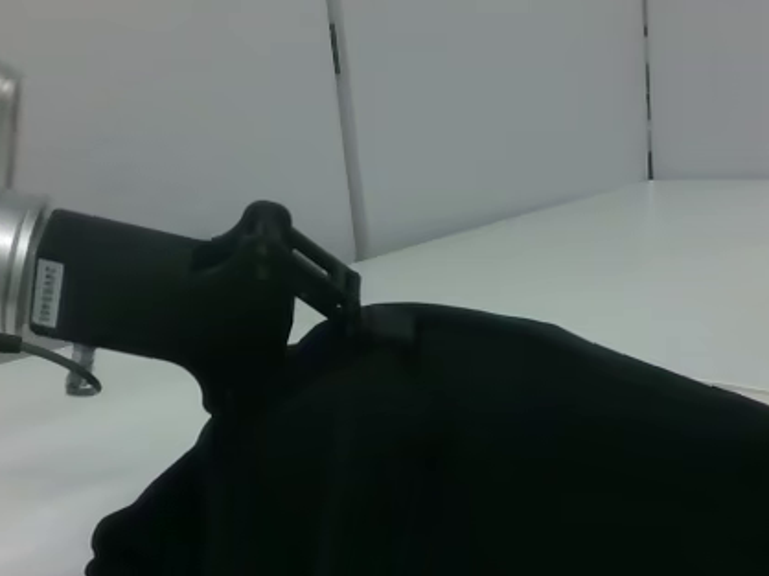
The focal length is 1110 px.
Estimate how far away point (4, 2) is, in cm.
86.5
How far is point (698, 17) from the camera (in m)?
1.16
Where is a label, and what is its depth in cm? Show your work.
Pixel: (48, 273)
Edges: (43, 325), (51, 261)
Apparent size = √((51 − 43)² + (325 − 261)²) = 64 px
Physical size ≈ 2.3 cm
Distance from the camera = focal length × physical size ÷ apparent size = 1110 × 2.3 ÷ 64 = 39.9 cm
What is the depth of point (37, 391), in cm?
72.6
